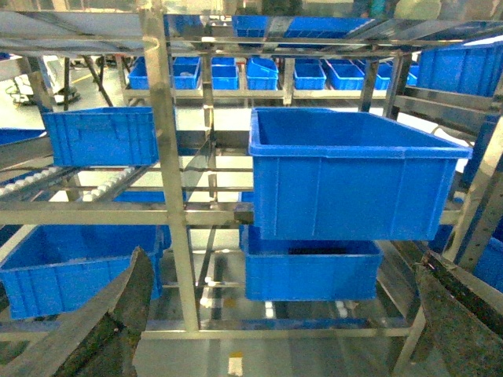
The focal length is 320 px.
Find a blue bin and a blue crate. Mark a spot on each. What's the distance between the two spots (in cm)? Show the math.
Blue bin: pixel (468, 70), depth ≈ 102.5 cm
Blue crate: pixel (341, 153), depth ≈ 48.6 cm
Offset in the image plane ≈ 65.1 cm
Depth offset = 102.5 - 48.6 = 53.9 cm
Straight-line distance = √(offset in the image plane² + depth offset²) = √(65.1² + 53.9²) = 84.5 cm
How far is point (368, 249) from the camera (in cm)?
107.5
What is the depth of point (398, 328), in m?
0.945
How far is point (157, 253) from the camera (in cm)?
97.3
